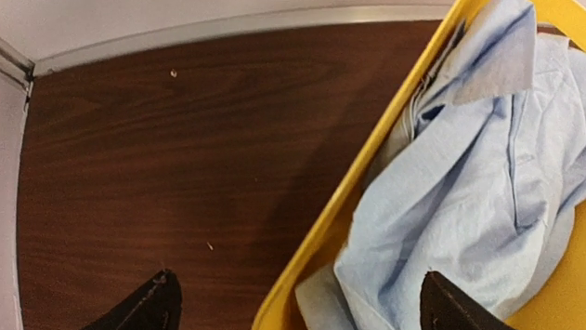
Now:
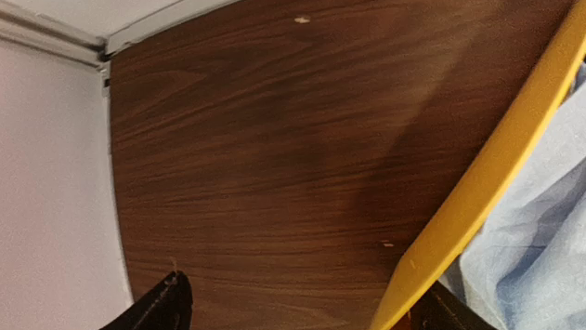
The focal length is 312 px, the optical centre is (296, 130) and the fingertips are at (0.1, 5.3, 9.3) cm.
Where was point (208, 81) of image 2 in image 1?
[103, 110]
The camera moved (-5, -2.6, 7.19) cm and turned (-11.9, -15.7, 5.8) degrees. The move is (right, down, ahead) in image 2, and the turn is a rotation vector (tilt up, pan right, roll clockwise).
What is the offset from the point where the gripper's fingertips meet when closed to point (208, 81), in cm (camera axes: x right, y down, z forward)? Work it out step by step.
In image 1: (103, 110)
Lens distortion: too large to triangulate
Estimated depth ≈ 22.9 cm
Right of the camera ≈ -6.7 cm
Down from the camera ≈ -3.7 cm
From the fingertips = (right, down, depth) - fingertips = (-6.7, -3.7, 22.9) - (0.1, 5.3, 9.3) = (-6.8, -9.0, 13.6) cm
Is that point where the fingertips would close? no
